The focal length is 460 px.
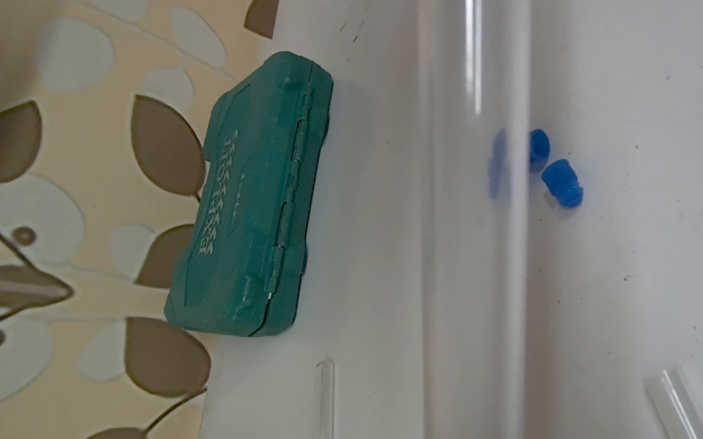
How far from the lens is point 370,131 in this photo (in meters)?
0.398

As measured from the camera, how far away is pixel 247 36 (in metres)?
0.690

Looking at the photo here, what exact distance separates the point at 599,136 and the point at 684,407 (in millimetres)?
122

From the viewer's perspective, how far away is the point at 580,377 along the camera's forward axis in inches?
7.55

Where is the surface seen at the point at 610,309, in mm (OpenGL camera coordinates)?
(115, -38, -186)

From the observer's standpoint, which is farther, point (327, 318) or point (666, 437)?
point (327, 318)

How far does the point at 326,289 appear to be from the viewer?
0.399 meters

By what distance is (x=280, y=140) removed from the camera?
436 mm

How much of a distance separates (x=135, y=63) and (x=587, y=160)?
553 millimetres

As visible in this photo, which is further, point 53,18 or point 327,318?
point 53,18

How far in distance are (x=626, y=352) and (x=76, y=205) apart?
54.8cm

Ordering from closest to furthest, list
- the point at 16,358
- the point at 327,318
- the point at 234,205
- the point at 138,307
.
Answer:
the point at 327,318
the point at 234,205
the point at 16,358
the point at 138,307

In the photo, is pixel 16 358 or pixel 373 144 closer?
pixel 373 144

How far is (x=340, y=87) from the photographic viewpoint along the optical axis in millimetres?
467

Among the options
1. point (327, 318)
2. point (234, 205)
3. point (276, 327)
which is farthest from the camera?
point (234, 205)

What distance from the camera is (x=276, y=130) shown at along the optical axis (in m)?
0.437

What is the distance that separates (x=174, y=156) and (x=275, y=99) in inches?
8.73

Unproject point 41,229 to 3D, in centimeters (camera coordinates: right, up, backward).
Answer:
(-28.7, -0.8, -54.4)

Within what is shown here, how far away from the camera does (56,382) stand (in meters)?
0.528

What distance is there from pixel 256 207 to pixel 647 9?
325 millimetres

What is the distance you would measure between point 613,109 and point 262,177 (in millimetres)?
299

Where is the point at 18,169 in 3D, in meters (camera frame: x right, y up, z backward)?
(-0.305, 0.046, -0.543)

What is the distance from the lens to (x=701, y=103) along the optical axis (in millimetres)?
169
